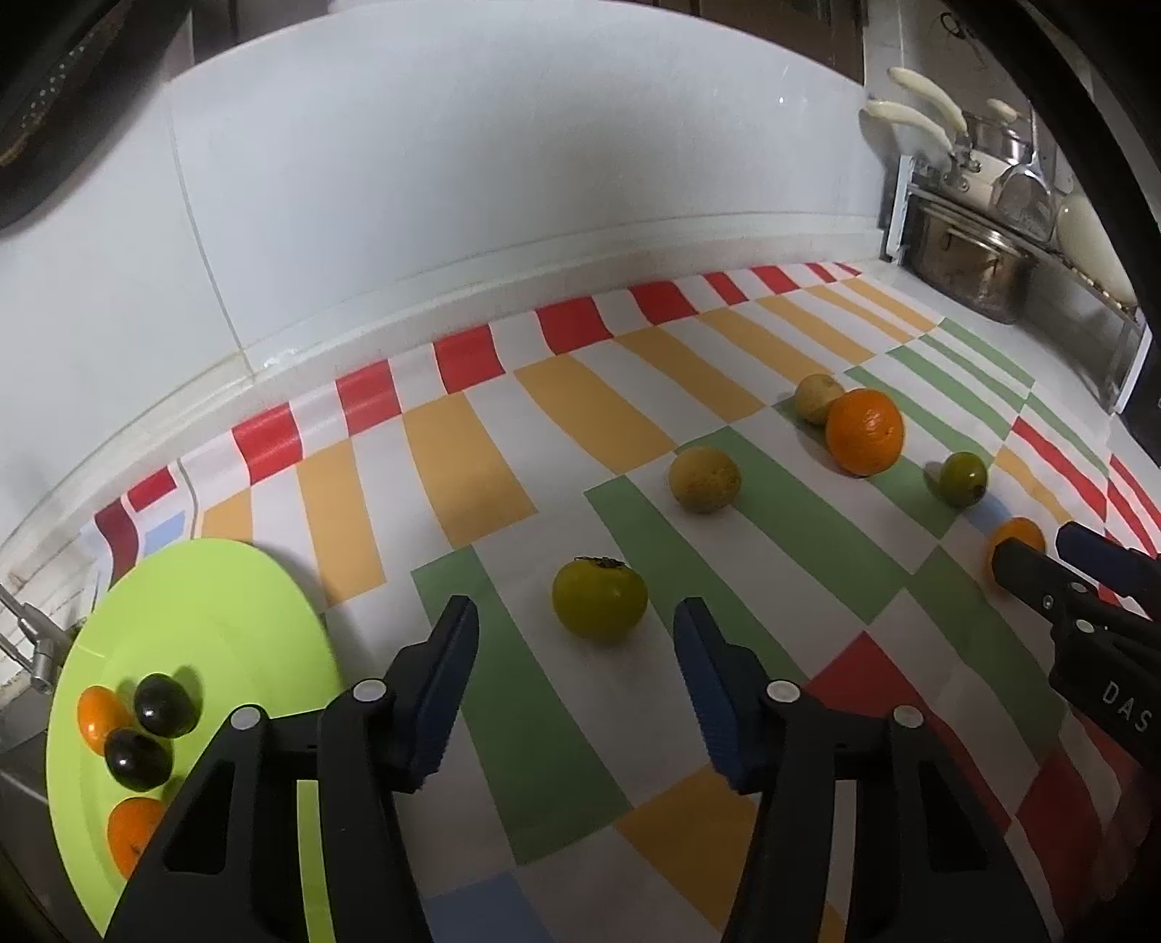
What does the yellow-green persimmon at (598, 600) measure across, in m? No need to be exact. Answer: Around 0.03 m
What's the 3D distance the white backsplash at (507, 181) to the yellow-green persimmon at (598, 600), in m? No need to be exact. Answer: Around 0.25 m
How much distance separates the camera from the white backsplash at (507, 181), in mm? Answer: Around 225 mm
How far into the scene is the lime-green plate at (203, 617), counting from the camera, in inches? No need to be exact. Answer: Around 5 in
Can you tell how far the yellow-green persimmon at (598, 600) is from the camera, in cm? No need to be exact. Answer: Around 13 cm
